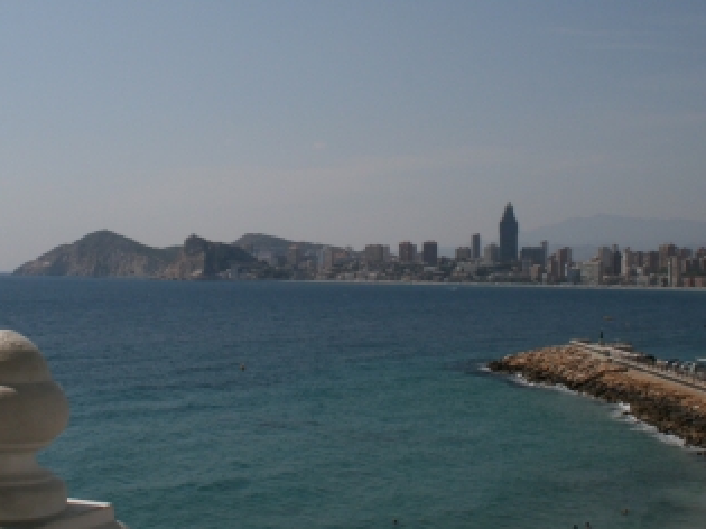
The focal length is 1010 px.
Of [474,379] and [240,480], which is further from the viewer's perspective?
[474,379]

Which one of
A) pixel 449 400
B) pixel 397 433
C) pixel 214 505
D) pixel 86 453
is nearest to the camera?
pixel 214 505

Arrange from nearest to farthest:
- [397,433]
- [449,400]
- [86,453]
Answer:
1. [86,453]
2. [397,433]
3. [449,400]

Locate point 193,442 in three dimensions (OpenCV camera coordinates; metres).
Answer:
(-6.60, 7.34, 42.03)

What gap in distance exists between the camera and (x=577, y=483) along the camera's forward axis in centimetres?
3697

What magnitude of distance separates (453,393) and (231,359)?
2077cm

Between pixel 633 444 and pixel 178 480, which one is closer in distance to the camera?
pixel 178 480

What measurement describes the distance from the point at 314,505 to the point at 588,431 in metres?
19.6

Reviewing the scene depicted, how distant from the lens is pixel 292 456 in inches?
1581

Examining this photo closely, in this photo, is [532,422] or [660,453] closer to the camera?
[660,453]

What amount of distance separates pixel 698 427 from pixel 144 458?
2493 cm

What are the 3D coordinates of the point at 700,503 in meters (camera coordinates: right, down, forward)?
(11.10, 7.62, 34.11)

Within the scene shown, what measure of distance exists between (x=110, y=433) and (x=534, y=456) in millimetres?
17584

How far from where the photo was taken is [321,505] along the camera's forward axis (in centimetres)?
3266

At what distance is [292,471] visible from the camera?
37.3 metres

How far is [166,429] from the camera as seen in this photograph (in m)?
44.8

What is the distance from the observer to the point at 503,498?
34658 mm

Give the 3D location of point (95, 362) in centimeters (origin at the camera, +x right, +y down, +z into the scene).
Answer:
(-1807, 683, 7041)

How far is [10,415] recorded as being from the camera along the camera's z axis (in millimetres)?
2001

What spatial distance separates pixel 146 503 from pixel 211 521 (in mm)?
2692

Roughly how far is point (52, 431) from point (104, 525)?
28 cm

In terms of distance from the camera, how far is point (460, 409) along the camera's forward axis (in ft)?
178

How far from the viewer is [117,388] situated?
187ft
